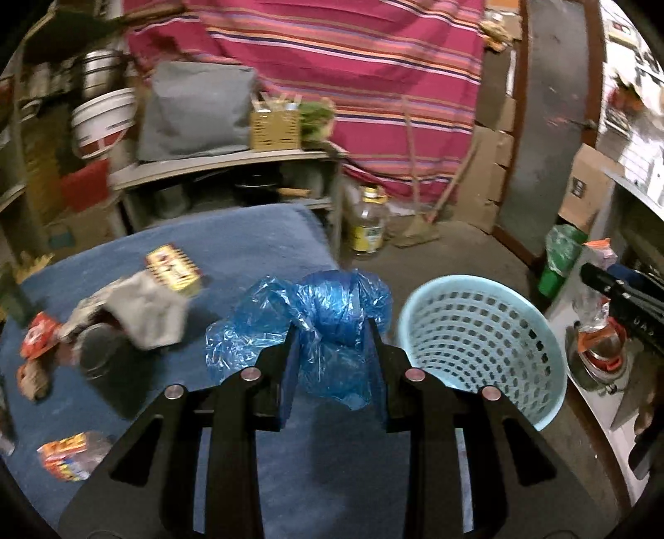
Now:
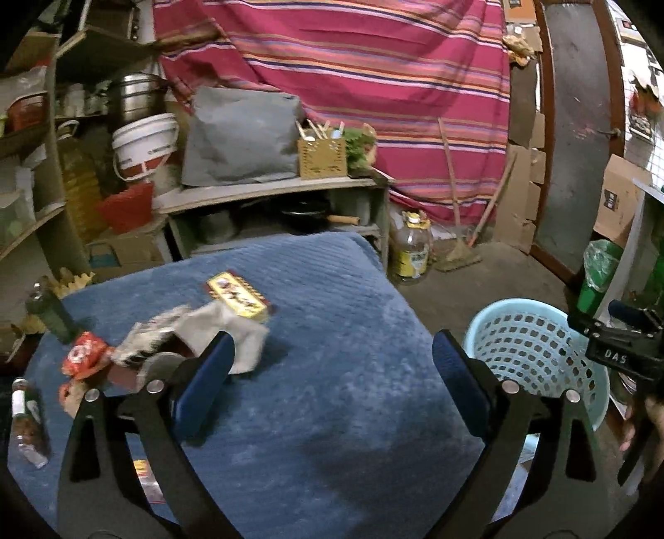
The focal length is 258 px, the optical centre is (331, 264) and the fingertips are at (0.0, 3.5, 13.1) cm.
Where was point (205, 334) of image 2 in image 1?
[131, 305]
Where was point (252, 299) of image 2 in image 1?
[185, 271]
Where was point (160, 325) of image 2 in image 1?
[98, 299]
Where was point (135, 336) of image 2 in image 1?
[78, 312]
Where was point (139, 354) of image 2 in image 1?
[77, 328]
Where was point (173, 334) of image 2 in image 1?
[102, 307]
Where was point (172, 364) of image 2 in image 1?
[102, 336]
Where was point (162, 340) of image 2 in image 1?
[95, 313]
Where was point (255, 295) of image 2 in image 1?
[190, 267]
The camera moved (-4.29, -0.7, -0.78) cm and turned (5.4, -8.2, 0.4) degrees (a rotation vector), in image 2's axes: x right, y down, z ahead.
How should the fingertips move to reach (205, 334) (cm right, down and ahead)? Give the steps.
In image 1: (131, 305)
Lens distortion: too large to triangulate
Depth ≈ 22.4 cm
Right of the camera ≈ -12.4 cm
Down from the camera ≈ 6.9 cm
Offset = (right, down, depth) − fingertips = (-12.4, 6.9, 22.4) − (0.0, 3.5, 13.1) = (-12.4, 3.4, 9.3) cm
Between the fingers? no
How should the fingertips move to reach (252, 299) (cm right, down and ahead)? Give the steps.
In image 1: (185, 271)
Lens distortion: too large to triangulate
Depth ≈ 34.1 cm
Right of the camera ≈ -11.0 cm
Down from the camera ≈ 4.8 cm
Offset = (right, down, depth) − fingertips = (-11.0, 4.8, 34.1) − (0.0, 3.5, 13.1) = (-11.0, 1.3, 21.0) cm
Between the fingers? no
